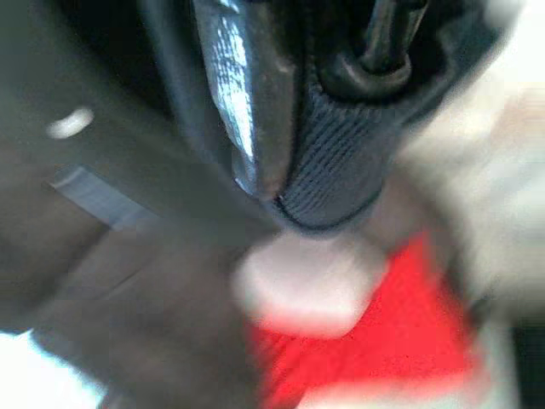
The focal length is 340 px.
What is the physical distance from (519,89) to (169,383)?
1.164m

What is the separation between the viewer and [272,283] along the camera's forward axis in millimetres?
700

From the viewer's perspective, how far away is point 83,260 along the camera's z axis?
87.3cm

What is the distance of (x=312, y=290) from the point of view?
673mm

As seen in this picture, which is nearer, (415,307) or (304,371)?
(415,307)

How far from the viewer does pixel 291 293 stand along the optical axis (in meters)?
0.689

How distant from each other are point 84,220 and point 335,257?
2.080ft

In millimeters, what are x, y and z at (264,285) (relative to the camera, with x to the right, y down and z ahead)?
(-16, 161, 711)

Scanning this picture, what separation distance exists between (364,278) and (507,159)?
0.616m

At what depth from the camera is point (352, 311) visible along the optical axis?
0.695 m

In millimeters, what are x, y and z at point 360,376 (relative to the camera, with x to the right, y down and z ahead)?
(216, 410, 824)

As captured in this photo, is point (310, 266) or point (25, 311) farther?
point (25, 311)

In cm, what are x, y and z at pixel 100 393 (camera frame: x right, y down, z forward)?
(-45.3, 48.8, 88.6)

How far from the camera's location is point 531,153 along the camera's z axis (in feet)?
3.018

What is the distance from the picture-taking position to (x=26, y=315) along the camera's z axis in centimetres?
83.3

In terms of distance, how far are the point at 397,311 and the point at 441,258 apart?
0.661 ft

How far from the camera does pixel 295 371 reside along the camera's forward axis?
2.989ft

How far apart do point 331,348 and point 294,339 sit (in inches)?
4.23

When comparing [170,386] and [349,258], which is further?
[170,386]

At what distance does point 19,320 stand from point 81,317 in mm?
145

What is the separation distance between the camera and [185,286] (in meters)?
0.924
